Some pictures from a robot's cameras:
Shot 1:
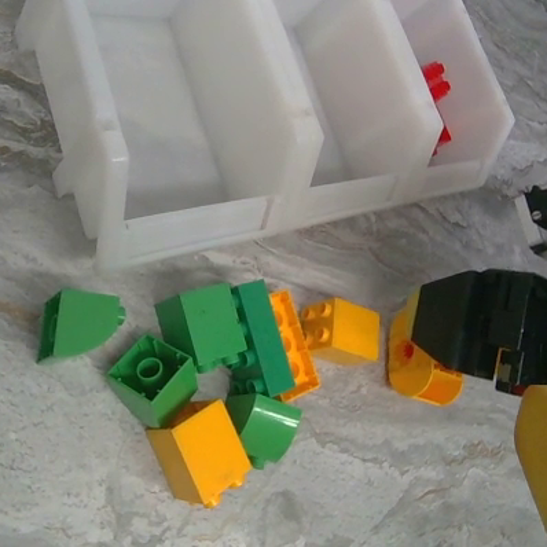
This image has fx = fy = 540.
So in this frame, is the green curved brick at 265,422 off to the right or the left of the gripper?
right
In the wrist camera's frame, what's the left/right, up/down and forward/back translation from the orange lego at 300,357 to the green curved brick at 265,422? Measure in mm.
left: 24 mm, then down: 23 mm, then back: 46 mm
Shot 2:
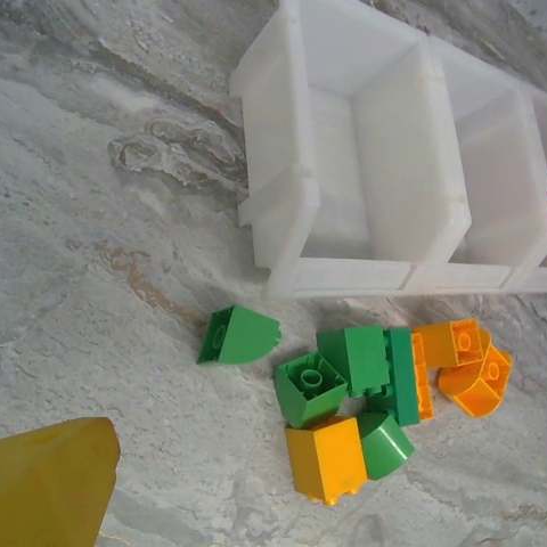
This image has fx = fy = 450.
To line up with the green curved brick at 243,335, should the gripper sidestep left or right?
left
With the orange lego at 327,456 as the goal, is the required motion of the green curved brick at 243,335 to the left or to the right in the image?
right
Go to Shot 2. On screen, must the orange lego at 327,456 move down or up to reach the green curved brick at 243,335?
up
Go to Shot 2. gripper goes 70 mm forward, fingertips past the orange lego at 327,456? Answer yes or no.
no
